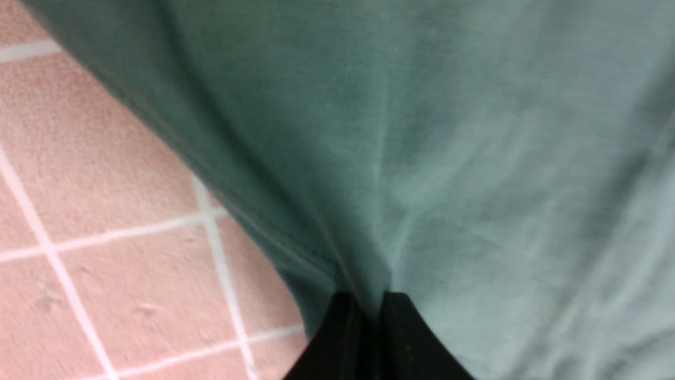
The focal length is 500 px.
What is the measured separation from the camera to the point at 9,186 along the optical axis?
0.395 ft

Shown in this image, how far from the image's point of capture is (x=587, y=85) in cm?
14.3

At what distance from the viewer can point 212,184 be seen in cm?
12.8

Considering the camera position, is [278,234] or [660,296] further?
[660,296]

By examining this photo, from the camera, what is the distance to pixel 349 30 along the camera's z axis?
11.9 cm

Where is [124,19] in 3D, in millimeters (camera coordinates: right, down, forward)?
(-43, -35, 104)

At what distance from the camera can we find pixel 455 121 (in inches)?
5.41

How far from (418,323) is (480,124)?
6.7cm

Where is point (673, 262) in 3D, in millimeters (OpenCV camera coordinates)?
(125, 27, 183)

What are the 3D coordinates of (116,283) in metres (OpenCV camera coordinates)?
(-0.061, 0.026, 0.140)

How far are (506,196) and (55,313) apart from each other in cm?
13.4

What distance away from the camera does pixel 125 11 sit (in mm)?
103

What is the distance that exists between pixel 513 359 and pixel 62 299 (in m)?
0.15

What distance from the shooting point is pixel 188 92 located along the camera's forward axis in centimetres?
11.7

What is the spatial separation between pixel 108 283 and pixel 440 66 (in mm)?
107

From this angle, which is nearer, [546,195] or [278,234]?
[278,234]

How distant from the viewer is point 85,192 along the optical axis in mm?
126

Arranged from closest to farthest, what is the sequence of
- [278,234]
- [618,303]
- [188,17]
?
[188,17] → [278,234] → [618,303]

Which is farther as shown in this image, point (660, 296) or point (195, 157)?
point (660, 296)

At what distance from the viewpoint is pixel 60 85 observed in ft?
0.37

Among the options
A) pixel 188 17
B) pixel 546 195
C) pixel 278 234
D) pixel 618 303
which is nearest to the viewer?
pixel 188 17

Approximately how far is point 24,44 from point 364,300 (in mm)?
96

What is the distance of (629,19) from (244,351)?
0.15 m
